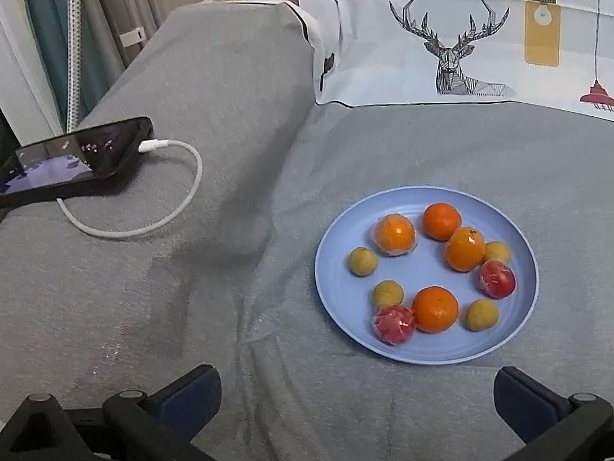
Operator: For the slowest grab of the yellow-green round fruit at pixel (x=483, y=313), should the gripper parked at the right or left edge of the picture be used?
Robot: left
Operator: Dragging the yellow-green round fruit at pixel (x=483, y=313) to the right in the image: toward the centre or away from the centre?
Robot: away from the centre
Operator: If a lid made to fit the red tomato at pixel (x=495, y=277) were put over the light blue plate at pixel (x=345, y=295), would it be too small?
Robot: yes
